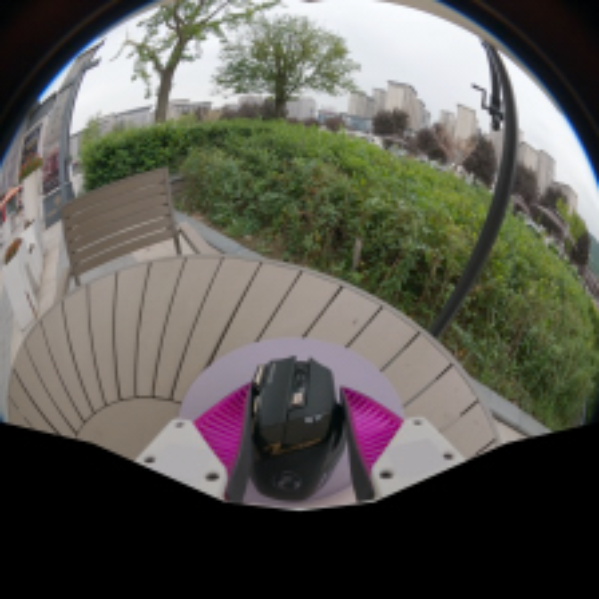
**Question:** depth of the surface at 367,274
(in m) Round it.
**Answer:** Estimated at 1.48 meters.

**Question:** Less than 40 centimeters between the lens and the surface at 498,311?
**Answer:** No.

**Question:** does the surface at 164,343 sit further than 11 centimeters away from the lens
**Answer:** Yes.

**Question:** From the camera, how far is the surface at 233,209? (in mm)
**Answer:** It's 2053 millimeters away.

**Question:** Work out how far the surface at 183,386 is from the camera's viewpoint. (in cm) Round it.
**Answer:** Somewhere near 21 centimeters.

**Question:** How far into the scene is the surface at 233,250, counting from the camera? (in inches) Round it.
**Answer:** Around 73 inches.

